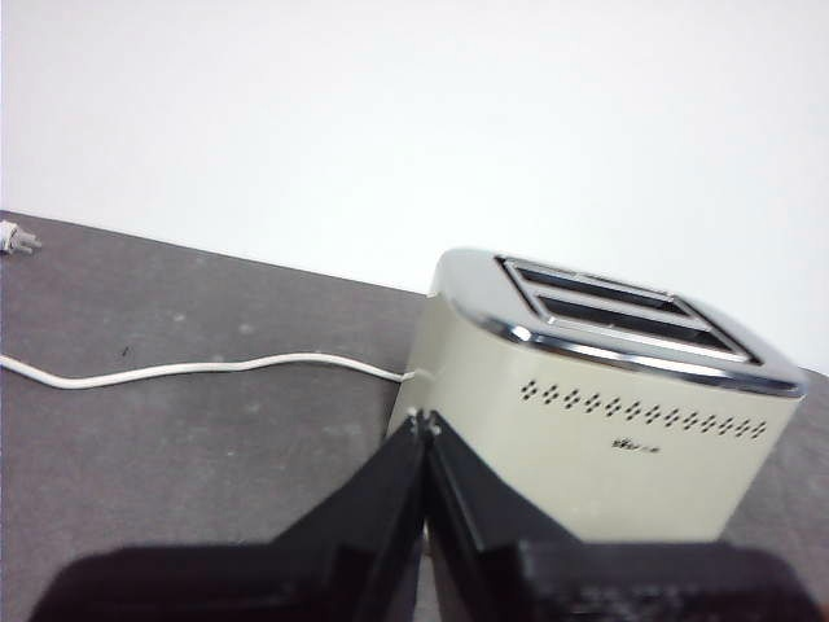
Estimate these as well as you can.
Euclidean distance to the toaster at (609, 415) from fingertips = 24.1 cm
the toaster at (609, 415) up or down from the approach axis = down
